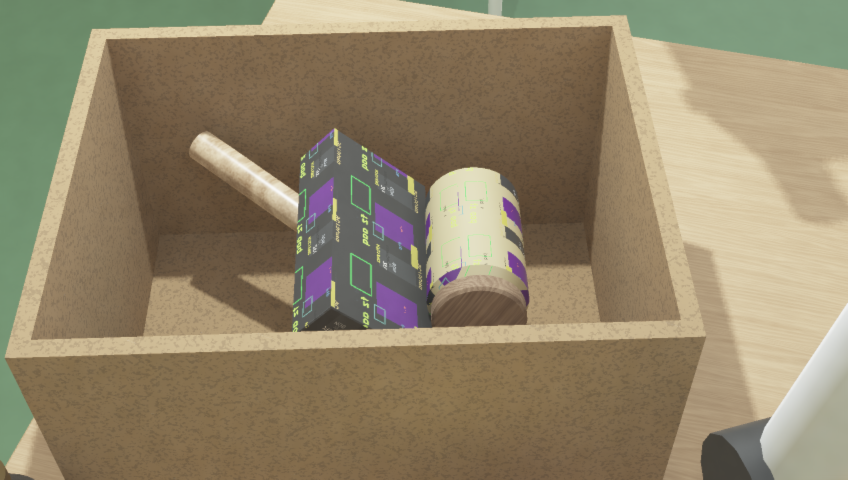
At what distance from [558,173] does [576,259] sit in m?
0.078

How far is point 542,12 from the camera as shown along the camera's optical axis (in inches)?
98.01

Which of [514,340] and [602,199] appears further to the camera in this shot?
[602,199]

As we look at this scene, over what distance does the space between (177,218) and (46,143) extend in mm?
1371

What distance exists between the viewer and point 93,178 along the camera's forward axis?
779 millimetres

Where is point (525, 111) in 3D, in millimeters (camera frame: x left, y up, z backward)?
(-81, 103, -889)

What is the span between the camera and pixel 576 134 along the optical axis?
0.910 m

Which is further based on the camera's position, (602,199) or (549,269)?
(549,269)

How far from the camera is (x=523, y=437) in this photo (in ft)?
2.340

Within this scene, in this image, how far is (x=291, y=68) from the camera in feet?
2.785

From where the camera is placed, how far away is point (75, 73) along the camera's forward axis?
7.746 feet

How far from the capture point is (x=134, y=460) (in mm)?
719

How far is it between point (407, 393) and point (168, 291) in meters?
0.344

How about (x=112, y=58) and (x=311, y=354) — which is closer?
(x=311, y=354)

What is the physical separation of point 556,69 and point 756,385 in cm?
29.4

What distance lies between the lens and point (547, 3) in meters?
2.511

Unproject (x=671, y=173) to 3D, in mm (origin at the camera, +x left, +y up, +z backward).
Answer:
(-230, 62, -1035)

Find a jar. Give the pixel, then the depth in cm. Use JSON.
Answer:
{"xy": [475, 251], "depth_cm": 75.5}
